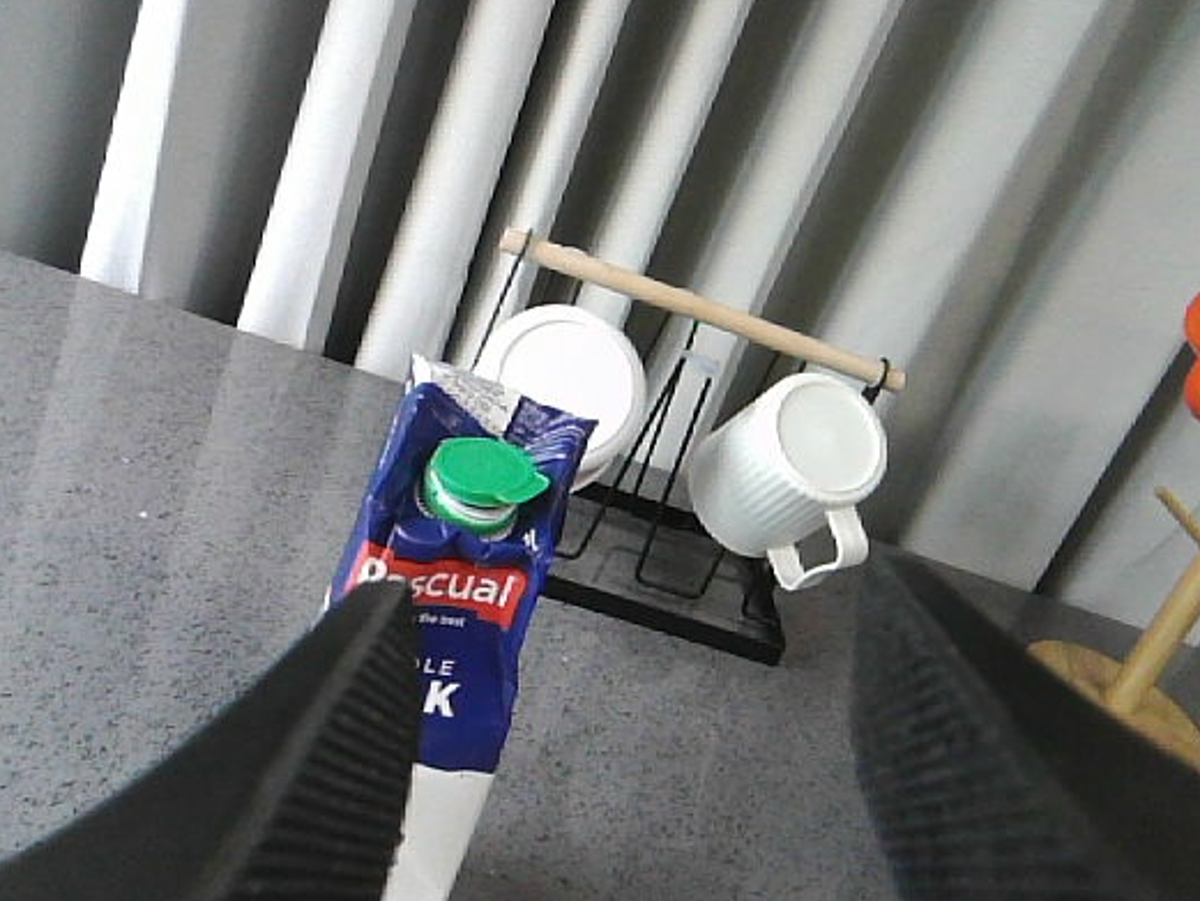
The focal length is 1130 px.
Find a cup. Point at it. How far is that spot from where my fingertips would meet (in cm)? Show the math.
Where the fingertips would meet: at (652, 686), depth ≈ 11.6 cm
Cup: at (786, 473), depth ≈ 58.6 cm
Forward = object depth - fingertip depth = 58.6 - 11.6 = 47.0 cm
Right of the fingertips ≈ 6.8 cm
Down from the fingertips ≈ 2.4 cm
Straight-line distance = √(forward² + right² + down²) = √(47.0² + 6.8² + 2.4²) = 47.5 cm
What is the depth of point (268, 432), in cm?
67.5
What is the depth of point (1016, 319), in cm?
83.9
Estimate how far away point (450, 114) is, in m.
0.736
